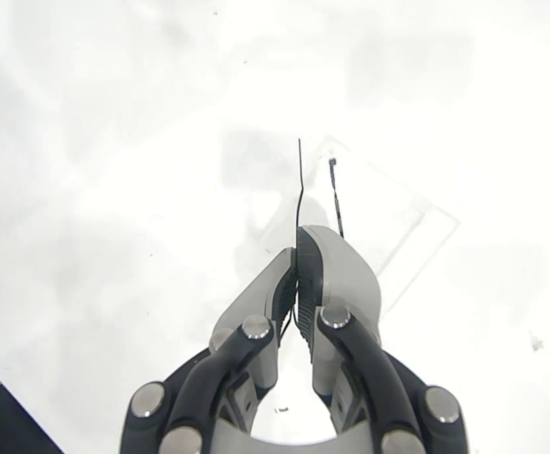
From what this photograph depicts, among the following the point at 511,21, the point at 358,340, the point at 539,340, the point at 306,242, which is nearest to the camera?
the point at 358,340

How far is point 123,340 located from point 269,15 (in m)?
0.270

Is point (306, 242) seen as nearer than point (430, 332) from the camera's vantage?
Yes

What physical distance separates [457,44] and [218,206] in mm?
192

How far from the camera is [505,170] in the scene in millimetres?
192

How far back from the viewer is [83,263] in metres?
0.246

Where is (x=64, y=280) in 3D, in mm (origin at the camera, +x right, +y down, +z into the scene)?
(-172, 46, 251)

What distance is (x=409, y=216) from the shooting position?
0.205m

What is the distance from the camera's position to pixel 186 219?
0.228 m

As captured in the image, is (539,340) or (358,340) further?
(539,340)

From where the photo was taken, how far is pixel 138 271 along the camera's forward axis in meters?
0.240

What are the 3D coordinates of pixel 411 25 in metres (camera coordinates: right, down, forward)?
(0.088, -0.127, 0.189)

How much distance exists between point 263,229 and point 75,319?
18.1cm

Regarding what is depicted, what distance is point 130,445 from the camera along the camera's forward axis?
0.209 ft

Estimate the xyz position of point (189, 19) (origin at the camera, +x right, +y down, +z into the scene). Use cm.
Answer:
(-5.5, -13.5, 20.6)

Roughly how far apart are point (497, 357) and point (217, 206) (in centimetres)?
24.5

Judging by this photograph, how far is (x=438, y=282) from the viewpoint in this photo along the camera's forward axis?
209 millimetres

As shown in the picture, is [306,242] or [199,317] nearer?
[306,242]

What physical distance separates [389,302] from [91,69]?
27.2 cm

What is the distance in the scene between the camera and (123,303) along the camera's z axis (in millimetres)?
246

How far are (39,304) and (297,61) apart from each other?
28.2 cm

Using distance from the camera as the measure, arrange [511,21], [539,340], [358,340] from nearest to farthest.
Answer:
[358,340]
[511,21]
[539,340]

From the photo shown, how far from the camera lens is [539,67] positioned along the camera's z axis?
7.19 inches
